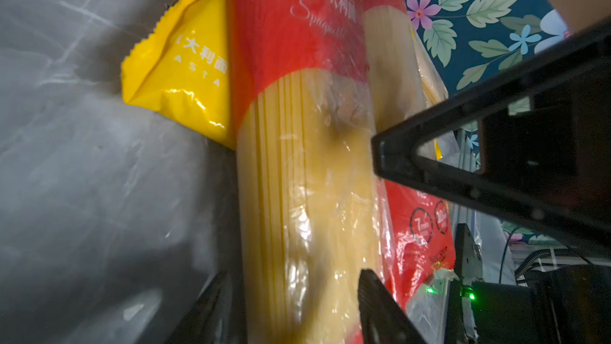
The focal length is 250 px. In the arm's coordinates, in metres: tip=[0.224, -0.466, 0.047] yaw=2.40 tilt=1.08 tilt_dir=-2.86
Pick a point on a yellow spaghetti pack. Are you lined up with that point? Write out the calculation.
Yellow spaghetti pack: pixel (174, 76)
Where the gripper would land, going straight down: (295, 286)
Gap right in the picture ≈ -0.051 m
Gap up in the picture ≈ 0.069 m
Picture right, in the arm's axes = (cos(yaw), sin(yaw)) = (cos(2.40), sin(2.40)) = (-0.737, 0.675)
Picture up, in the arm's axes = (-sin(yaw), cos(yaw)) = (-0.675, -0.737)
Move = gap right * picture right + gap up * picture up = -0.051 * (-0.737, 0.675) + 0.069 * (-0.675, -0.737) = (-0.009, -0.085) m
Target = tip + move = (0.224, -0.466) + (-0.009, -0.085) = (0.215, -0.551) m
Distance to move = sqrt((-0.009)^2 + (-0.085)^2) = 0.085 m
Lined up (within 0.02 m)? 0.085 >= 0.02, so no
